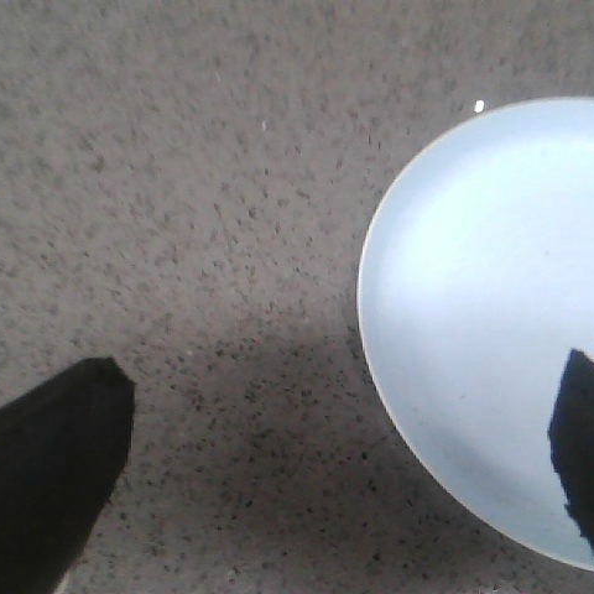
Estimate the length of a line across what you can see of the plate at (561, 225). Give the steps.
Real size ≈ 17.8 cm
Edges: (548, 99), (548, 555)
Apparent size = 555 - 99 = 456 px
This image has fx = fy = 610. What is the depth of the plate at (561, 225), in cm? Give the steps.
Distance from the camera = focal length * real size / apparent size = 610 * 17.8 / 456 = 23.8 cm
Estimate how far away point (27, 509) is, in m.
0.075
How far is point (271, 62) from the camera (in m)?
0.292
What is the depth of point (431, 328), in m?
0.240
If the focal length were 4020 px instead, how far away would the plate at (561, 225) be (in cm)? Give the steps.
Distance from the camera = focal length * real size / apparent size = 4020 * 17.8 / 456 = 156.9 cm
